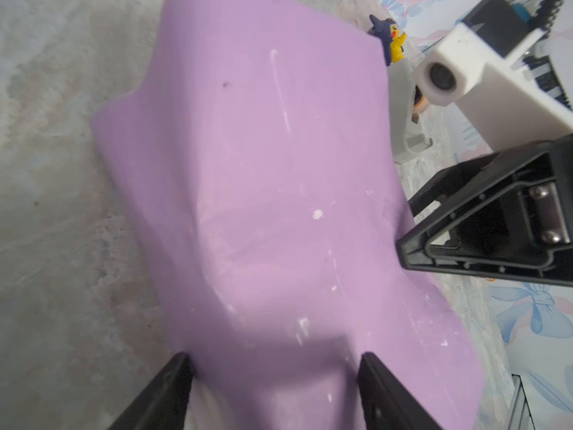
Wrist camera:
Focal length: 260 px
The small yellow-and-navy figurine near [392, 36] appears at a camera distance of 38.9 centimeters.
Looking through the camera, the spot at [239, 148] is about 7.0 centimeters away.
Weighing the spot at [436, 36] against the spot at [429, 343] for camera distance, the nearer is the spot at [429, 343].
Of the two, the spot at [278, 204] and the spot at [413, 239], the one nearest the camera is the spot at [278, 204].
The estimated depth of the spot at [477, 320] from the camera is 47.0 centimeters.
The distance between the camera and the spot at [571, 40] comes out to 53.5 centimeters.
